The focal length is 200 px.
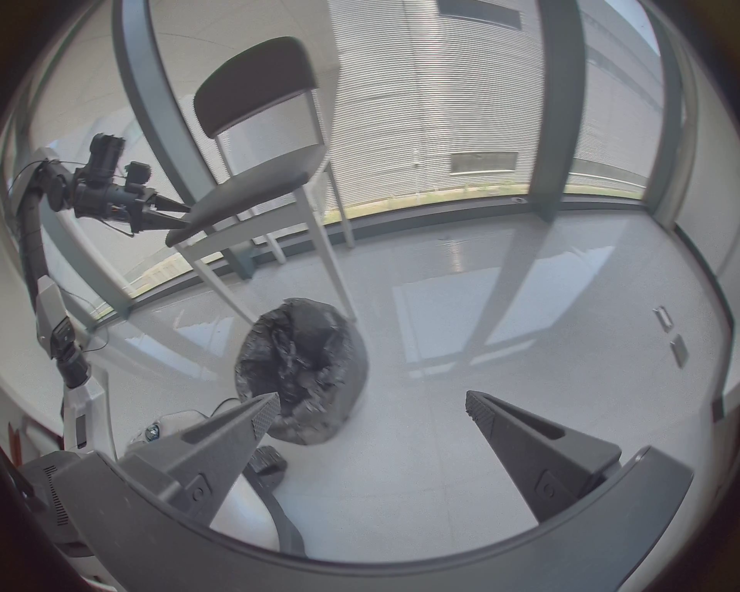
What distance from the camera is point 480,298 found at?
1.900ft

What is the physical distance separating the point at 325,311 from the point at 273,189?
220 mm

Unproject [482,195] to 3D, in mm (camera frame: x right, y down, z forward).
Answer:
(546, -481, 809)

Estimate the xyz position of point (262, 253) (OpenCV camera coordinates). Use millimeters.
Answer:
(-499, -200, 868)

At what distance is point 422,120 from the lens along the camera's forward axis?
57.6 cm

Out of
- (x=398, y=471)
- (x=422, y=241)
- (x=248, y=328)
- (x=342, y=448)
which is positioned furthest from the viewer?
(x=422, y=241)

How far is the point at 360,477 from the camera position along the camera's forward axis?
0.354 metres

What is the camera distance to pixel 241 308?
55.1 centimetres

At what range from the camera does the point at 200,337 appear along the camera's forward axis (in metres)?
0.705

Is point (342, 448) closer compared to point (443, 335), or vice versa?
point (342, 448)

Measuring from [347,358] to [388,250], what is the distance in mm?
589

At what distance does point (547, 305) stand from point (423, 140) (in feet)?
2.434

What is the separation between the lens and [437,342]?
1.721ft

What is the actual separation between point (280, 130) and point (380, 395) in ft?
2.917

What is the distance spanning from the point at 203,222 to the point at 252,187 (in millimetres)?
119

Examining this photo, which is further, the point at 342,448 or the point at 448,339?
the point at 448,339

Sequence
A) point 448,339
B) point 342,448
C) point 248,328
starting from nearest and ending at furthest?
point 342,448 → point 448,339 → point 248,328

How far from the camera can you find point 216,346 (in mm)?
660

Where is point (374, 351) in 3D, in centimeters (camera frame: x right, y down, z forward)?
(1.8, 15.5, 54.8)

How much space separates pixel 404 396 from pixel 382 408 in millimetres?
60

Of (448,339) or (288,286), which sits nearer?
(448,339)

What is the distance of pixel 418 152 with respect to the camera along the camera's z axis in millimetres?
675

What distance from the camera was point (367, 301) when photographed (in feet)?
2.157
